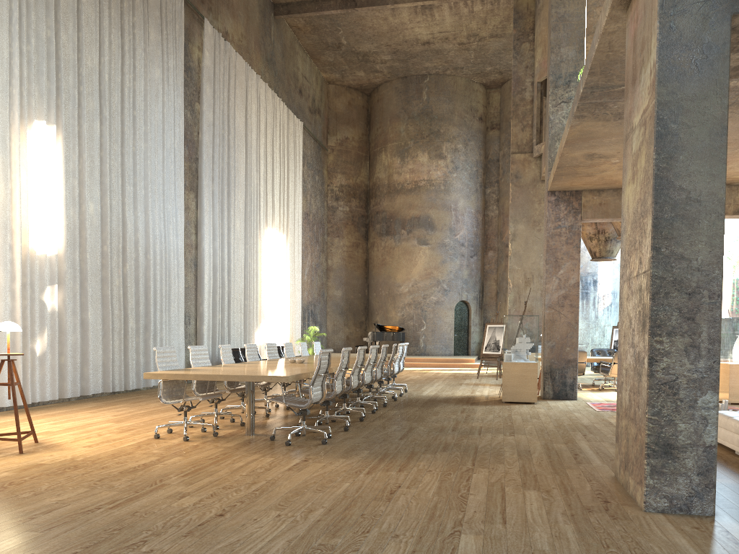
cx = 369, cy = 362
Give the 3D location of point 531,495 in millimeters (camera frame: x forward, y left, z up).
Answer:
(4699, -1200, -987)

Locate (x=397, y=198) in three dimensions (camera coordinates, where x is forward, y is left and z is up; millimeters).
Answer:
(25874, -1134, 6693)

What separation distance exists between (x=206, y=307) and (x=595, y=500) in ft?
40.7

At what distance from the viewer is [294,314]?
72.1 ft

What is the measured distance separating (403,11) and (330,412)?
16.3m

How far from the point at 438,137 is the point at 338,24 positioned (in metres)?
6.04

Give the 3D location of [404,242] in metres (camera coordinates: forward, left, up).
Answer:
(25.78, -1.42, 4.91)

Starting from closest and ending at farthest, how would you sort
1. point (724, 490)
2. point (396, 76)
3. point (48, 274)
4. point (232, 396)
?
1. point (724, 490)
2. point (48, 274)
3. point (232, 396)
4. point (396, 76)

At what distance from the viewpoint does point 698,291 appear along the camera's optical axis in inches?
164

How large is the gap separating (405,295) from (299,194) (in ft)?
20.4

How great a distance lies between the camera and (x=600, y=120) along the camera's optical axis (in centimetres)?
784

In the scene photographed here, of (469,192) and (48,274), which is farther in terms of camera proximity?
(469,192)

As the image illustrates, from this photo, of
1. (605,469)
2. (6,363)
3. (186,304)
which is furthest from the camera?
(186,304)

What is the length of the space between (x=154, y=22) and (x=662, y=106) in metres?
12.0

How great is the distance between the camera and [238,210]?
17159 millimetres

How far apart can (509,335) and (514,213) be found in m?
33.1

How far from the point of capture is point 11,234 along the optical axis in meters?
9.30

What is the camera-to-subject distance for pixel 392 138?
85.1ft

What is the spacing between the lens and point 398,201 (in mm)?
25840

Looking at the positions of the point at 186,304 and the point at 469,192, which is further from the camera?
the point at 469,192

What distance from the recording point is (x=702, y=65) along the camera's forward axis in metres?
4.11

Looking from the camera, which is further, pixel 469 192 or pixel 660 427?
pixel 469 192

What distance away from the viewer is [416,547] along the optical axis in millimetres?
3543
